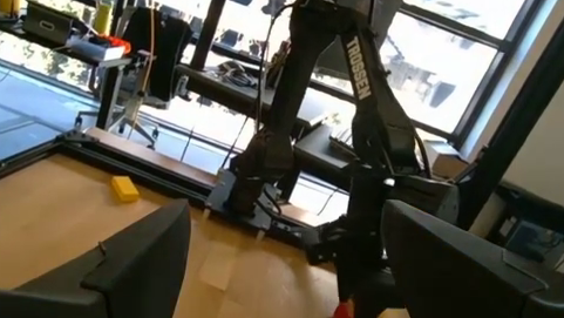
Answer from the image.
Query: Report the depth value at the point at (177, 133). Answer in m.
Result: 3.38
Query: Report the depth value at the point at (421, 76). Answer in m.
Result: 3.55
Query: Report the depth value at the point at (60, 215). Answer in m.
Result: 0.54
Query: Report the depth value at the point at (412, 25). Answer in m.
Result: 3.42
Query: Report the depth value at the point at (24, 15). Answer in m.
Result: 1.93
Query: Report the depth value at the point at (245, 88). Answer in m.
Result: 1.22
